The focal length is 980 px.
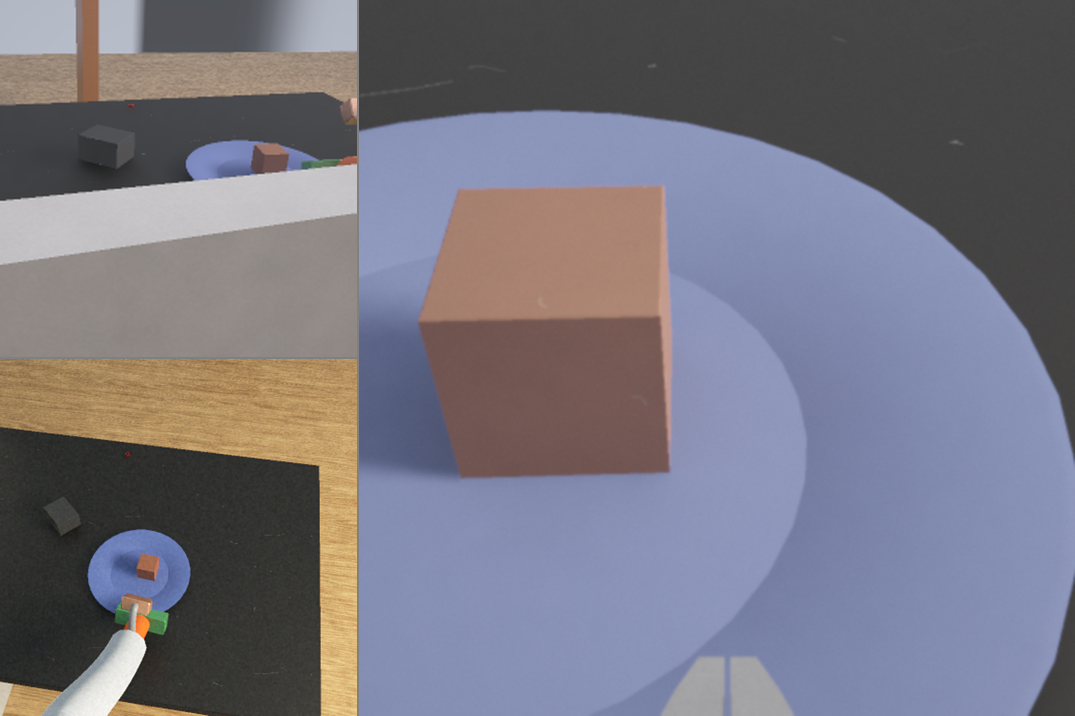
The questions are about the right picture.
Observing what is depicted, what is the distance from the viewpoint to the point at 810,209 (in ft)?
0.812

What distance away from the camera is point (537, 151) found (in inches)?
10.61

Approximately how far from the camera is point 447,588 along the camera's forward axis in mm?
175

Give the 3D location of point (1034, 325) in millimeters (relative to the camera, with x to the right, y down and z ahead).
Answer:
(76, -8, 234)

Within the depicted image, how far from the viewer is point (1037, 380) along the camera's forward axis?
0.197 meters

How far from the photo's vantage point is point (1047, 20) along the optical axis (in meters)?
0.364

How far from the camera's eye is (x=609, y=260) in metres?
0.179

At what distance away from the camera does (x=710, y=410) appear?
20.7 cm

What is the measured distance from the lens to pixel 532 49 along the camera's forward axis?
346mm

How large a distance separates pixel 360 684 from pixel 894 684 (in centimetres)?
8.6

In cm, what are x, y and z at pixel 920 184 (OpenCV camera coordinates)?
(5.8, -5.0, 28.0)

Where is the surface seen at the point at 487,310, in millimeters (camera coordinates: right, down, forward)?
(-39, -8, 168)

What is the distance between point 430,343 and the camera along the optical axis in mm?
170
